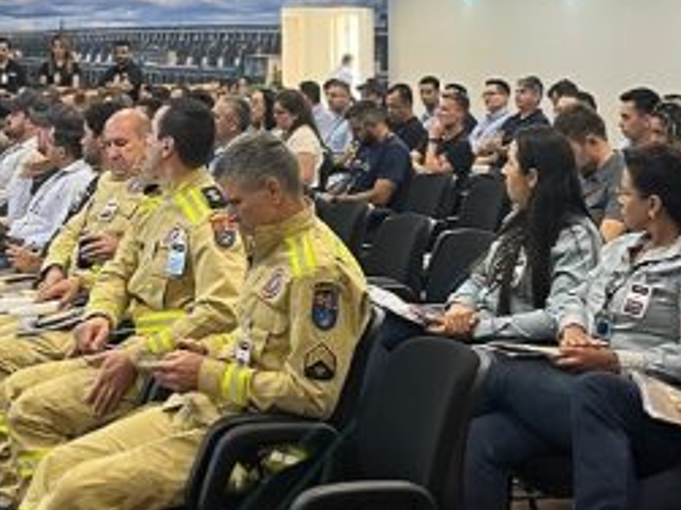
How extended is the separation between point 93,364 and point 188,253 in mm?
419

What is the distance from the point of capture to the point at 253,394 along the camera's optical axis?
347 cm

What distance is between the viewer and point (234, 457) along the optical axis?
336cm

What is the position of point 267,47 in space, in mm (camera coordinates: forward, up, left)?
(19607, 2501, 885)

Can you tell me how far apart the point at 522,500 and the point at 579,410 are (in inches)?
64.7

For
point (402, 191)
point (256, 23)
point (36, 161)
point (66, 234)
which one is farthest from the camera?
point (256, 23)

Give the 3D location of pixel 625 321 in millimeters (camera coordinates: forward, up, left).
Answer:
(3961, -161, -689)

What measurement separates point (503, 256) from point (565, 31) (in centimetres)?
1070

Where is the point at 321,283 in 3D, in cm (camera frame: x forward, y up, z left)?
(351, -6, 4)

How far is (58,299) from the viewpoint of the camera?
17.3 ft

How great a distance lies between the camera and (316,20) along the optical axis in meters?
19.6

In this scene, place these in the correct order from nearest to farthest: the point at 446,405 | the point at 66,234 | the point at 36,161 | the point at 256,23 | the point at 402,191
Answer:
the point at 446,405, the point at 66,234, the point at 36,161, the point at 402,191, the point at 256,23

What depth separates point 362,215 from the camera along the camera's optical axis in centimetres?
666

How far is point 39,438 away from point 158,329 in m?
0.50

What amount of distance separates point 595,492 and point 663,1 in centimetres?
1022

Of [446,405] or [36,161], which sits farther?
[36,161]

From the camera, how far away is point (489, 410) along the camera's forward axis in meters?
4.08

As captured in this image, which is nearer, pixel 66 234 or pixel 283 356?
pixel 283 356

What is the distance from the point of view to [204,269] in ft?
14.2

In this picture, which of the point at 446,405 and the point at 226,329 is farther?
the point at 226,329

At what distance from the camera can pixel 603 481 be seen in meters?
3.57

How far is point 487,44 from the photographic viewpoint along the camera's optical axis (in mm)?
16730

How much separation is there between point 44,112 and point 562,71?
8385 millimetres
